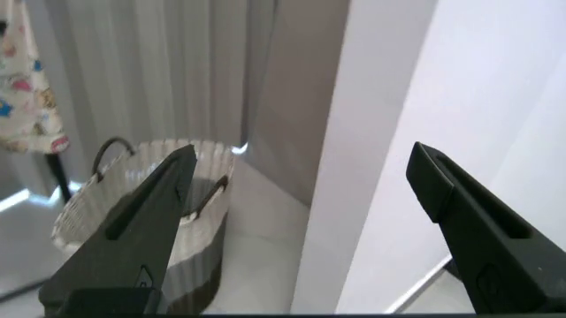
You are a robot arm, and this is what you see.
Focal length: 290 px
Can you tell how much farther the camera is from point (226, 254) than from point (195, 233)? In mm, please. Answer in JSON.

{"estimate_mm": 439}

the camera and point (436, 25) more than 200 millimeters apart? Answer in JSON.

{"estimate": true}

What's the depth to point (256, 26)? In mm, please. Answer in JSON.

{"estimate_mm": 1503}

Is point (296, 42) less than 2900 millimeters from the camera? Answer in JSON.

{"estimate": true}

